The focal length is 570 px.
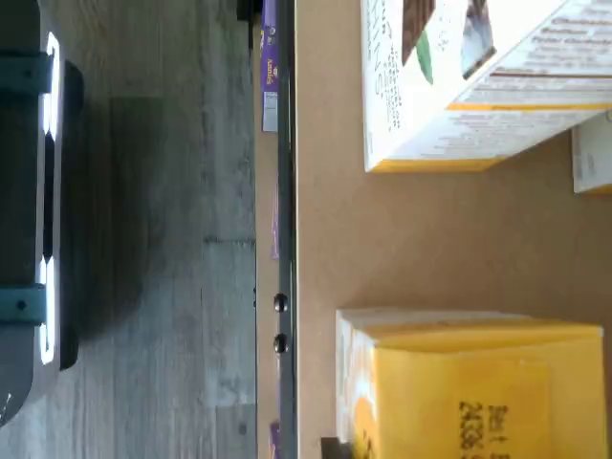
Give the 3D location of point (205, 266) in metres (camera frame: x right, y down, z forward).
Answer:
(-0.182, 0.044, 0.959)

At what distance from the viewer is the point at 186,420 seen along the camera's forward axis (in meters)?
0.937

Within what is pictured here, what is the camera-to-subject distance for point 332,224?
0.245 m

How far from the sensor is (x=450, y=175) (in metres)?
0.252

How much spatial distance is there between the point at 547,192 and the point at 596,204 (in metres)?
0.023

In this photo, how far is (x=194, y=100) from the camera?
3.207 ft

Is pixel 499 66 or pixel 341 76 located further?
pixel 341 76

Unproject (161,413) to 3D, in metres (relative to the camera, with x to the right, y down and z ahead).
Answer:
(-0.246, 0.279, 0.933)

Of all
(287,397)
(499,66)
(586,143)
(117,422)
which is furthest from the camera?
(117,422)

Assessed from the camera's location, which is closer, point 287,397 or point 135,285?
point 287,397

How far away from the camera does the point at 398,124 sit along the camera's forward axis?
7.56 inches

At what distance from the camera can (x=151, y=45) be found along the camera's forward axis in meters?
0.976

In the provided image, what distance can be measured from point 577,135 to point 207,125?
79.6cm

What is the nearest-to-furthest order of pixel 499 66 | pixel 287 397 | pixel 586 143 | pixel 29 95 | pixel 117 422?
pixel 499 66 < pixel 586 143 < pixel 287 397 < pixel 29 95 < pixel 117 422

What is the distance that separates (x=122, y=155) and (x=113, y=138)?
0.032 m

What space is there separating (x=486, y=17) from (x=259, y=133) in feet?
2.679

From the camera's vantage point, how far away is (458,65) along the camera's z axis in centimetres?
13.8

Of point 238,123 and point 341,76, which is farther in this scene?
point 238,123

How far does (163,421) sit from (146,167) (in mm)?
413

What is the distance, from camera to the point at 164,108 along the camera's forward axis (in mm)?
971

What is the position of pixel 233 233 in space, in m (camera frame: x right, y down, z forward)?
(-0.135, -0.010, 0.969)

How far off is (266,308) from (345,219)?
2.194ft

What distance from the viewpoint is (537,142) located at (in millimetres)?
200
